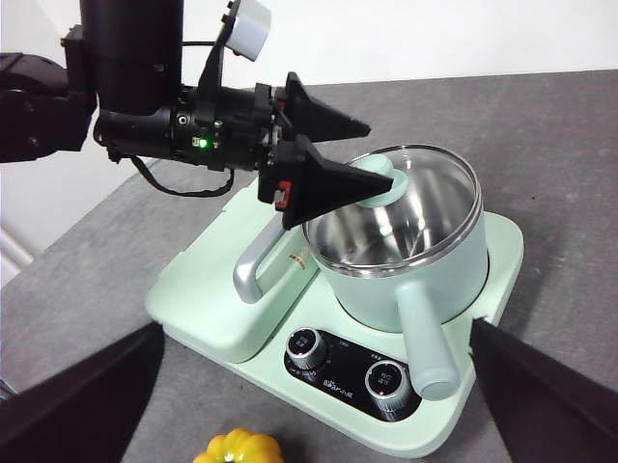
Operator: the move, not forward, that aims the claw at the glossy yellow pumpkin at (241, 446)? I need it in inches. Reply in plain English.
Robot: Needs 2 inches to the left and 9 inches down to point at the glossy yellow pumpkin at (241, 446).
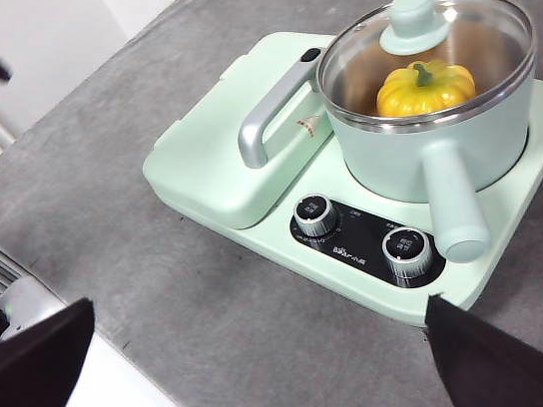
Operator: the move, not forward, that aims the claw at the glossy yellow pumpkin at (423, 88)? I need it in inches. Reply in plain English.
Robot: Needs 5 inches to the right and 1 inch up to point at the glossy yellow pumpkin at (423, 88).
